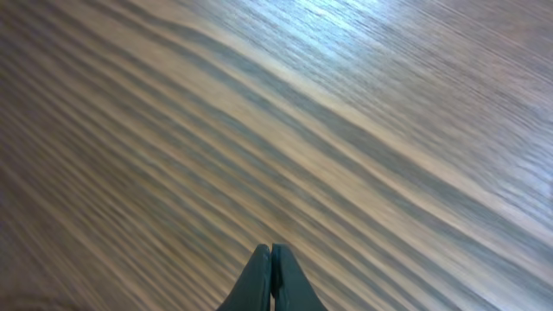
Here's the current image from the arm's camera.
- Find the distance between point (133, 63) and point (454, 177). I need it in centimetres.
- The distance from point (133, 63) to point (454, 177) is 18.1 cm.
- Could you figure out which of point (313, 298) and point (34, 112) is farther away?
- Of point (313, 298) and point (34, 112), the more remote from the camera is point (34, 112).
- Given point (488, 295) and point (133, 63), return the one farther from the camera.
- Of point (488, 295) and point (133, 63), the one farther from the camera is point (133, 63).
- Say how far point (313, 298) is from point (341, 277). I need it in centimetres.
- The distance from point (313, 298) to point (341, 277) is 7.8 cm.
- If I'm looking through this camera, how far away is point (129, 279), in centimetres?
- The z-distance from the camera to point (129, 279) is 15.4 cm.
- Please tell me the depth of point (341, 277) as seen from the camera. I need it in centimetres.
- From the lens, point (341, 277) is about 13.0 cm away.
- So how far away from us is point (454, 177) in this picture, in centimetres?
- Point (454, 177) sits 12.4 cm from the camera.
